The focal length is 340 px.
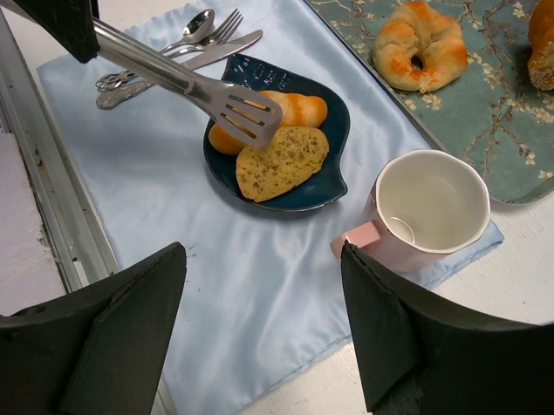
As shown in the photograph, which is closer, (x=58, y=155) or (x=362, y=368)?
(x=362, y=368)

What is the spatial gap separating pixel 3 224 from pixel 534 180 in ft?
1.876

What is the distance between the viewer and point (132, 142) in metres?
0.397

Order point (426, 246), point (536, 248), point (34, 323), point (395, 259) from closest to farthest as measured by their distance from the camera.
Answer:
point (34, 323), point (395, 259), point (426, 246), point (536, 248)

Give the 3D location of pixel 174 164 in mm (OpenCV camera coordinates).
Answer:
(-116, -49, 386)

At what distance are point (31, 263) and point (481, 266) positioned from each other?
0.455 m

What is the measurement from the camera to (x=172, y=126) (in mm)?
405

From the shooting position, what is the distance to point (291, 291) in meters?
0.327

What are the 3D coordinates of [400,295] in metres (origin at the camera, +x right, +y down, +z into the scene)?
(0.033, 0.023, 0.089)

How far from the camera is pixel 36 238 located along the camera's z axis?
0.356m

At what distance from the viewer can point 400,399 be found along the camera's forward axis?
8.1 centimetres

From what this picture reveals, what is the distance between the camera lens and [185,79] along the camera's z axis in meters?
0.277

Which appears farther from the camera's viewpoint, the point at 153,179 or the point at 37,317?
the point at 153,179

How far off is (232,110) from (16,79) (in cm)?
34.2

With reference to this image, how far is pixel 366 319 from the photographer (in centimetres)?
11.0

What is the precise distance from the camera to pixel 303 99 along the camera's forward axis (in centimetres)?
36.6

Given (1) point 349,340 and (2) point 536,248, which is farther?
(2) point 536,248

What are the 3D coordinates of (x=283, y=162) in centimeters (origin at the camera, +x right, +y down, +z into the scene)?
(0.6, -4.5, 34.3)

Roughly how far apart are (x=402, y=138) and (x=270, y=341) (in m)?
0.260

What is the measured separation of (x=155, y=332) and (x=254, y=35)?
0.432 m

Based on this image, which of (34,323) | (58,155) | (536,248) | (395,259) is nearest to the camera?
(34,323)

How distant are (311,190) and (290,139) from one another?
0.055m

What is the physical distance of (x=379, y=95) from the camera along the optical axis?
0.404 m
